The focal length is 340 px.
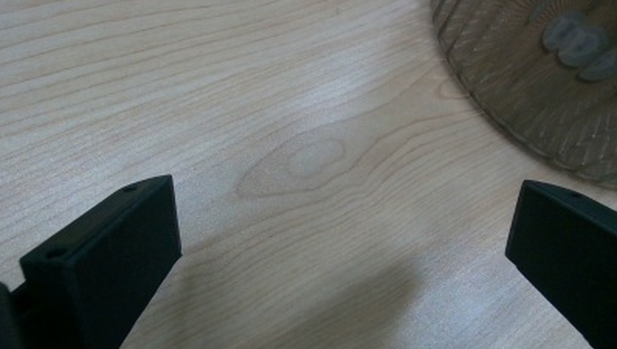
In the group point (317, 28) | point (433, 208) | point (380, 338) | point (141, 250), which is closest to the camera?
point (141, 250)

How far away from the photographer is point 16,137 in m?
0.113

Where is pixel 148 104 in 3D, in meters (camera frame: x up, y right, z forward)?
(0.026, -0.060, 0.125)

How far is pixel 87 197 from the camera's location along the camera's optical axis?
0.356ft

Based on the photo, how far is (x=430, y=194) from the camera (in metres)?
0.128

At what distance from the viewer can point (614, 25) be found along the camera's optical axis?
102mm

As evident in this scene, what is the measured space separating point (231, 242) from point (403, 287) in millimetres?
59

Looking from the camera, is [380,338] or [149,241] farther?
[380,338]

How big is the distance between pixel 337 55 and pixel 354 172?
57 mm

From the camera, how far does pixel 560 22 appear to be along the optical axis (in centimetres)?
11.2

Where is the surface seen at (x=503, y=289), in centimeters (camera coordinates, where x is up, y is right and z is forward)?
(-4.1, 6.9, 11.7)

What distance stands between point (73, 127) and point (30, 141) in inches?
0.53

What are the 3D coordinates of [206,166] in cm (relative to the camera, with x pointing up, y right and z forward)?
(0.3, -3.6, 11.9)

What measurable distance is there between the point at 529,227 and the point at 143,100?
0.428 ft

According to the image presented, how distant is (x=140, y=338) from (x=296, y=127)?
8.6 cm

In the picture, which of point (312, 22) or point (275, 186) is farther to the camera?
point (312, 22)

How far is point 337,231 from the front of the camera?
117mm

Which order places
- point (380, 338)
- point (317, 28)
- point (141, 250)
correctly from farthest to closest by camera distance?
point (317, 28) → point (380, 338) → point (141, 250)

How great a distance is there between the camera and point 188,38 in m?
0.140

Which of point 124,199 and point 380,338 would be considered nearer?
point 124,199

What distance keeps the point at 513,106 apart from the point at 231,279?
12.8cm

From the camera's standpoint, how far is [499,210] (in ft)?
0.426

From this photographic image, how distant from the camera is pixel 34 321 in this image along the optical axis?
2.07 inches
